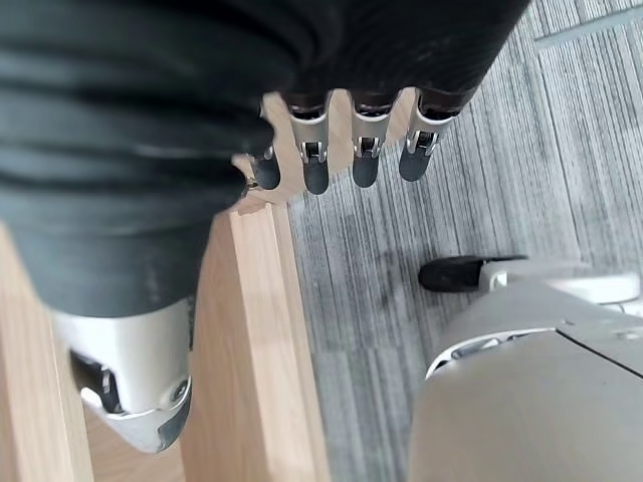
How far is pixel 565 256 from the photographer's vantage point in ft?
1.61

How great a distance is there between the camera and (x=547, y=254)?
49.9 centimetres

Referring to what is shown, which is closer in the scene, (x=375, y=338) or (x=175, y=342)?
(x=175, y=342)

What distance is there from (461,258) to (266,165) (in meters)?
0.47

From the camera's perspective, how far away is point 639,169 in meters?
0.46

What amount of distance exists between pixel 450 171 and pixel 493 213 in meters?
0.10

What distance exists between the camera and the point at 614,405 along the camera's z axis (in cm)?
9.7

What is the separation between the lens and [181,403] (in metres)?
0.08

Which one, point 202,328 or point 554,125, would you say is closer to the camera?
point 554,125

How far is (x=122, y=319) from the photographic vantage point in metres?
0.05

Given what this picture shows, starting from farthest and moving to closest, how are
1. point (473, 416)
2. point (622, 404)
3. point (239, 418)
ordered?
point (239, 418) > point (473, 416) > point (622, 404)

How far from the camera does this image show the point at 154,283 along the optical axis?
0.05 metres

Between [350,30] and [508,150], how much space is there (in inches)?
23.00

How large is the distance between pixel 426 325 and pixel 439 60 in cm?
55.5

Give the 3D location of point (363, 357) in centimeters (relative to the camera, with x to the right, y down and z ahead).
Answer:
(11.0, 19.5, 60.8)

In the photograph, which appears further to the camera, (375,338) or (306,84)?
(375,338)

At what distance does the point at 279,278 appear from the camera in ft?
1.97

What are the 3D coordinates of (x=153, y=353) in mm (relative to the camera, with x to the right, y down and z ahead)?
(-29, 18, 60)

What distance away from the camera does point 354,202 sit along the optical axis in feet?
2.03

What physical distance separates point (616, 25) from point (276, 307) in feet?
2.33

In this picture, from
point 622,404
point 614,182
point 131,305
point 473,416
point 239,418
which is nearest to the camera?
point 131,305

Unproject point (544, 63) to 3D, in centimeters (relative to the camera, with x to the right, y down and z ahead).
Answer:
(38.0, -30.7, 50.5)

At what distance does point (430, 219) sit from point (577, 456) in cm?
51.2
